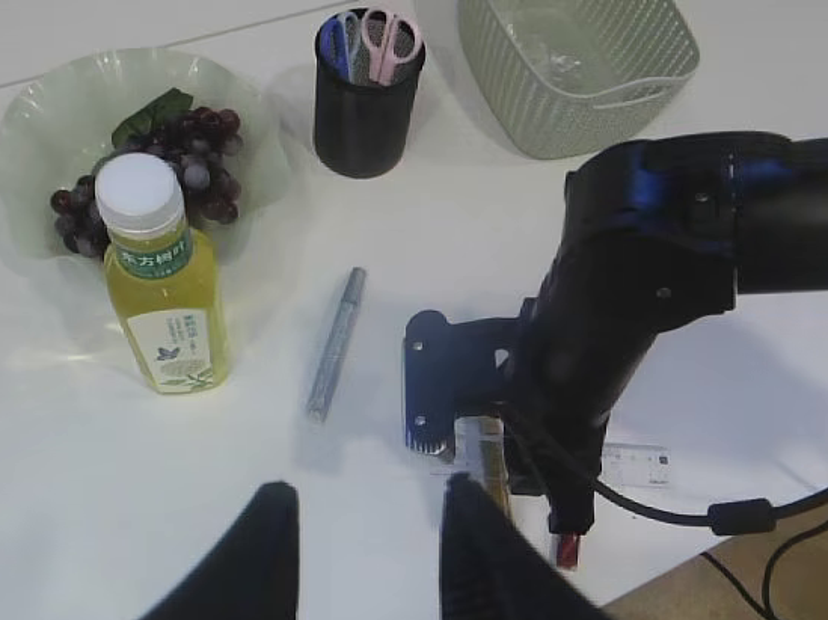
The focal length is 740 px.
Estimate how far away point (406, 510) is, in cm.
50.6
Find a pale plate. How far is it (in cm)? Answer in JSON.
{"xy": [27, 136], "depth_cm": 55.3}
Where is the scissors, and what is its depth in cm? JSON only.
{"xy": [379, 39], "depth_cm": 56.6}
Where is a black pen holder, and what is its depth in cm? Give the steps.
Location: (370, 115)
Endpoints: (316, 92), (416, 94)
Apparent span = sqrt((416 - 316)^2 + (94 - 92)^2) = 100 px
True span: about 7.5 cm
Distance from the camera = focal length * true span / apparent span = 740 * 7.5 / 100 = 55.5 cm
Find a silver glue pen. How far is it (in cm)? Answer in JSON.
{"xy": [335, 344], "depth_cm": 54.5}
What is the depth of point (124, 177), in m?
0.36
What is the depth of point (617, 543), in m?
0.51
